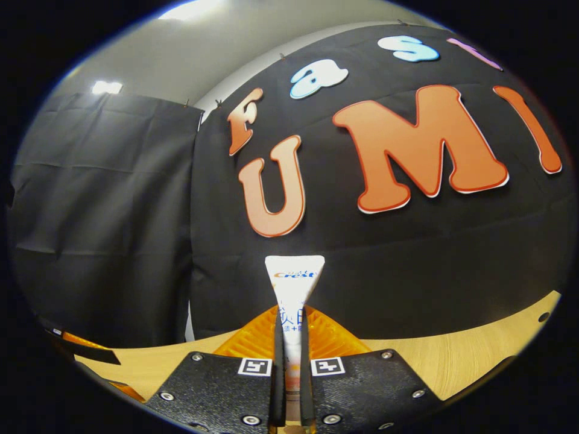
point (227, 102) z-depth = 907 mm
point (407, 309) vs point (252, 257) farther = point (252, 257)
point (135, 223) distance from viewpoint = 635 mm
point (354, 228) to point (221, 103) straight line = 1141 mm
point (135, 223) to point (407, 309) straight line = 1008 mm
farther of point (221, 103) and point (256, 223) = point (221, 103)
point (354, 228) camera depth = 442 mm
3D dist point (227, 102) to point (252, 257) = 980 mm
